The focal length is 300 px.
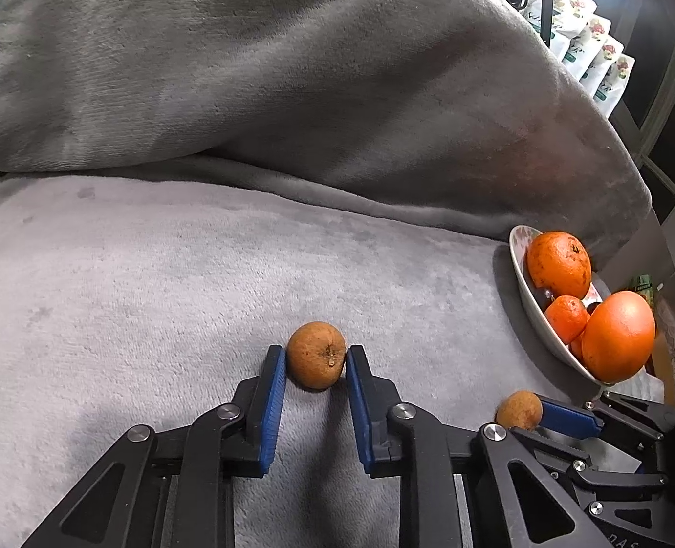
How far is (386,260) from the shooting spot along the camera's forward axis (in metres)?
0.191

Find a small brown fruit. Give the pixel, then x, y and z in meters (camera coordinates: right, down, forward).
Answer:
[315,353], at (-0.008, 0.030, 0.112)

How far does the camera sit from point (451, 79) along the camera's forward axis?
0.164m

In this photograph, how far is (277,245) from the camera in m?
0.166

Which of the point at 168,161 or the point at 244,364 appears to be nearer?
the point at 244,364

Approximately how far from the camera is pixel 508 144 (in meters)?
0.195

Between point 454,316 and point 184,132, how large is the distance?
0.651ft

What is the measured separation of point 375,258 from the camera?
18.8cm

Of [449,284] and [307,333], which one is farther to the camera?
[449,284]

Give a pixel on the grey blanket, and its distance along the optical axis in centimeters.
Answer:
(126, 294), 11.2 centimeters

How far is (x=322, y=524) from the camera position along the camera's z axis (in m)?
0.083

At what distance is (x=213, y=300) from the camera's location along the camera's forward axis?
0.129 metres

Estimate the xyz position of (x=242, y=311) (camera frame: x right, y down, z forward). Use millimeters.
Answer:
(-43, 17, 131)

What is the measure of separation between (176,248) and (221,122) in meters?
0.077

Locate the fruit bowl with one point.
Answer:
(530, 314)

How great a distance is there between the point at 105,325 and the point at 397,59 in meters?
0.206

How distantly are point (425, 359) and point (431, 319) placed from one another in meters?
0.029

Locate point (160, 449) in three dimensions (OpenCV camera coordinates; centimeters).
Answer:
(-4.6, 4.7, 6.0)

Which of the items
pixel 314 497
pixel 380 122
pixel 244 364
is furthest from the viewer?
pixel 380 122

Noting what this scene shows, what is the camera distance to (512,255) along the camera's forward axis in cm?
20.6
